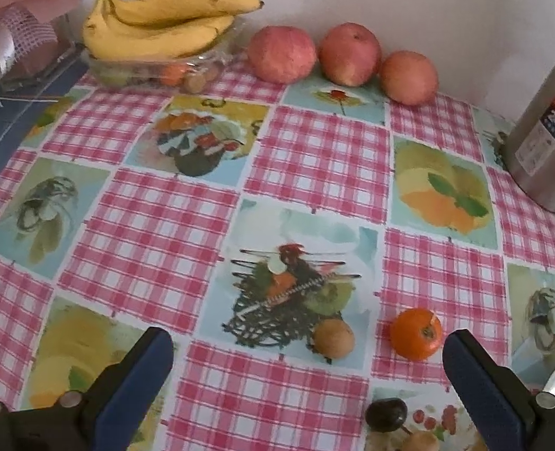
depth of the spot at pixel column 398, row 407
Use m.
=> 0.167 meters
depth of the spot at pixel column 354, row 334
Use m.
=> 0.212 meters
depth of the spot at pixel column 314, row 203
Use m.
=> 0.267 meters
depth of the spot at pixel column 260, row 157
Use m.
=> 0.290 meters
